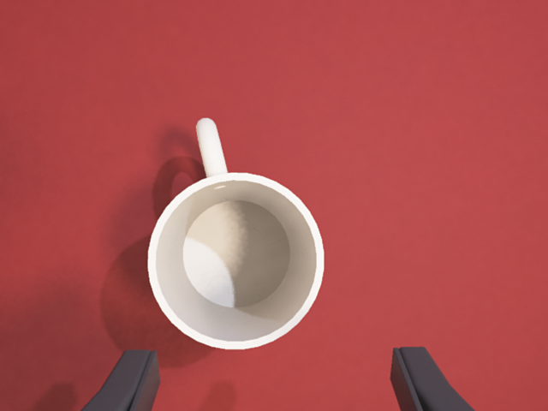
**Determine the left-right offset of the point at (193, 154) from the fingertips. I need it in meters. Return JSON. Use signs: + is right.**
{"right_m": -0.05}

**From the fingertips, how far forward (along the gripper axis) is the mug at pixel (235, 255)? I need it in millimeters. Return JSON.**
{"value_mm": 149}

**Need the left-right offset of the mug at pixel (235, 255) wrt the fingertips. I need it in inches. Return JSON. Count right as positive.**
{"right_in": -1}

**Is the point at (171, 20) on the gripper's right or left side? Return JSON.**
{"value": "left"}

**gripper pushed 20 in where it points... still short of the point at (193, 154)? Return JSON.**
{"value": false}

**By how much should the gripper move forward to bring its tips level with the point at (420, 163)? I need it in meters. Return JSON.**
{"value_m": 0.19}

